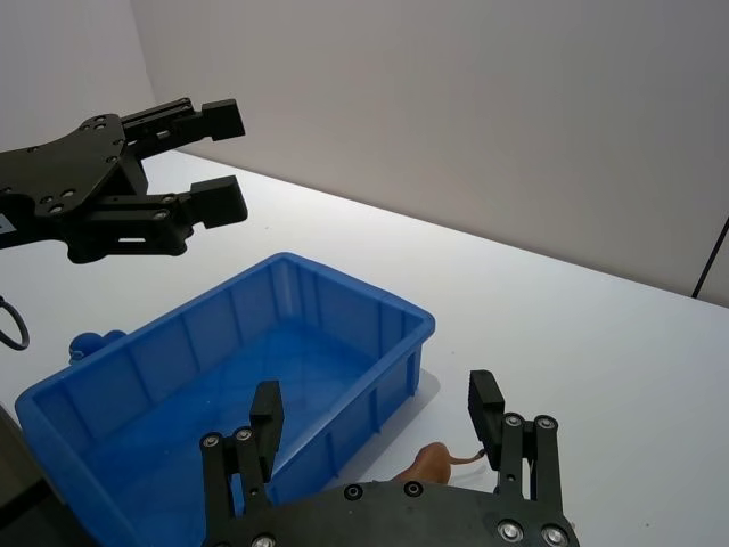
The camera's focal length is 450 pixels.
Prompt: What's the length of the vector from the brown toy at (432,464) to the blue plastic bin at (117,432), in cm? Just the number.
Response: 24.3

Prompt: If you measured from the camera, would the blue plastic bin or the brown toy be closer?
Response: brown toy

